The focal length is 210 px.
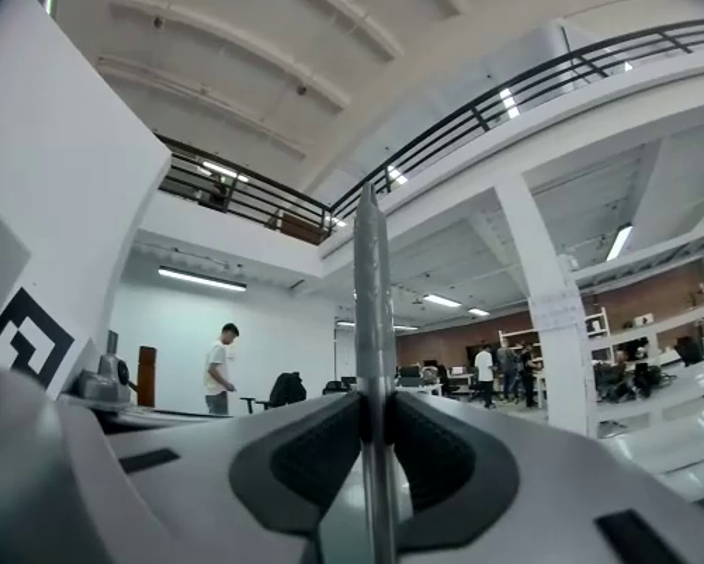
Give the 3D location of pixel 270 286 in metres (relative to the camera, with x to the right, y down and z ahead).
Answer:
(-1.402, 0.069, 3.598)

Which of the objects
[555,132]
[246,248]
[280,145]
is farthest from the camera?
[280,145]

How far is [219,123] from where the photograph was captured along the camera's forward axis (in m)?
3.733

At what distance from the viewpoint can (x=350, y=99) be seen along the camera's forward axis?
3.785 metres

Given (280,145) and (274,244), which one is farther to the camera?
(280,145)

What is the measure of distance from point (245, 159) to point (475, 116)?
16.903 feet

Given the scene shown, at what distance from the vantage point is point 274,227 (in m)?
2.861

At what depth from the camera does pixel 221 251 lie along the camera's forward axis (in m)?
2.138

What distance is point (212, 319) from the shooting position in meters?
2.950

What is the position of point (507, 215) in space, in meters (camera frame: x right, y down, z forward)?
(1.043, -0.461, 1.180)

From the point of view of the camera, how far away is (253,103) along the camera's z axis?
3599 millimetres

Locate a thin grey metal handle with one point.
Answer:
[371, 274]

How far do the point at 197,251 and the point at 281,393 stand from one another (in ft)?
6.758

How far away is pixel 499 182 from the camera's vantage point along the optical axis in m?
1.254

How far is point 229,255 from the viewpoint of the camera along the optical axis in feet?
7.305

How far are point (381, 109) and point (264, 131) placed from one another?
269.2 cm

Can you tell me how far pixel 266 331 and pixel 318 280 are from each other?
4.287 ft

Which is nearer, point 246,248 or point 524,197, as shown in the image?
point 524,197
